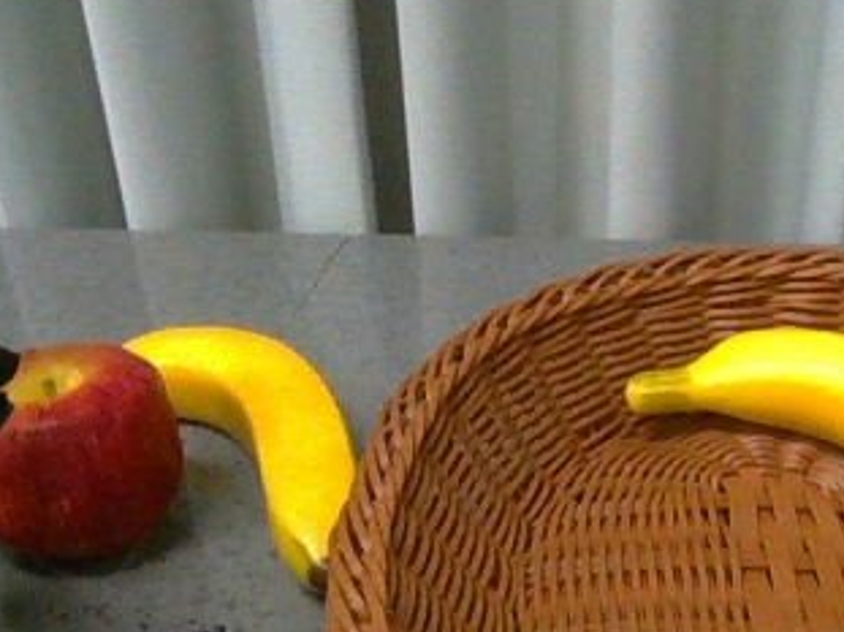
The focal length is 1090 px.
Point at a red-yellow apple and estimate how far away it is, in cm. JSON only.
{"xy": [77, 476], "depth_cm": 34.1}
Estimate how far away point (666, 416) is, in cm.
41.0
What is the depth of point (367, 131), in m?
0.622
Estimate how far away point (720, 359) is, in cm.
40.1
